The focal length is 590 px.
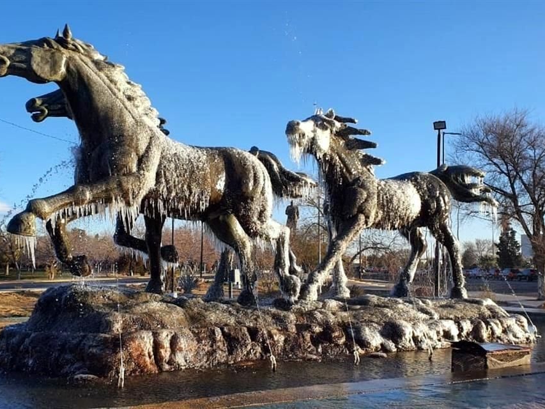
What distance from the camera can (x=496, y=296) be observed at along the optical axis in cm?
2676

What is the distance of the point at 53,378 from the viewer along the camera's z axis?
249 inches

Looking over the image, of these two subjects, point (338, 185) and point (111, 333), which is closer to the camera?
point (111, 333)

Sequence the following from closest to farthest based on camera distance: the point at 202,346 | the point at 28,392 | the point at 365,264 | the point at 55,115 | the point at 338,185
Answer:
the point at 28,392
the point at 202,346
the point at 55,115
the point at 338,185
the point at 365,264

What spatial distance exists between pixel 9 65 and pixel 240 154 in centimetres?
340

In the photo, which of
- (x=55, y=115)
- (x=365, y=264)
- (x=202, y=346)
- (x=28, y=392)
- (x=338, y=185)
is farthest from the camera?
(x=365, y=264)

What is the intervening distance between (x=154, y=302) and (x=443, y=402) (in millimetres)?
3646

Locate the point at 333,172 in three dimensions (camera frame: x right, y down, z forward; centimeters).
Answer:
(105, -55, 1017)

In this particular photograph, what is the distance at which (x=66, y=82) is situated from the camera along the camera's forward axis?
799 cm

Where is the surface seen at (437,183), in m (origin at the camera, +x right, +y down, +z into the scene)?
(3.15, -0.41, 11.23)

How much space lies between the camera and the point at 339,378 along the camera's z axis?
679 centimetres

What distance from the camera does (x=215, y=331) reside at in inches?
288

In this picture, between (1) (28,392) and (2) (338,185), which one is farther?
(2) (338,185)

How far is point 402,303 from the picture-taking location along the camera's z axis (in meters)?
9.42

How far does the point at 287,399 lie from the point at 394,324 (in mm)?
3871

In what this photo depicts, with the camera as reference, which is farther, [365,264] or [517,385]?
[365,264]

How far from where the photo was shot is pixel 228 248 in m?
9.52

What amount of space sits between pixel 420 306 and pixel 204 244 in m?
43.9

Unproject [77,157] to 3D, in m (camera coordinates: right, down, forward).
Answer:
(-2.71, -0.65, 8.11)

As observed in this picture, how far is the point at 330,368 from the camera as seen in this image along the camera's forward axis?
7.38 meters

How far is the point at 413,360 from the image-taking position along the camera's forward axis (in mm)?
8109

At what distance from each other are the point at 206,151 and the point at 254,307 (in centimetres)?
240

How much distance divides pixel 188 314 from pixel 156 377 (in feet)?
3.73
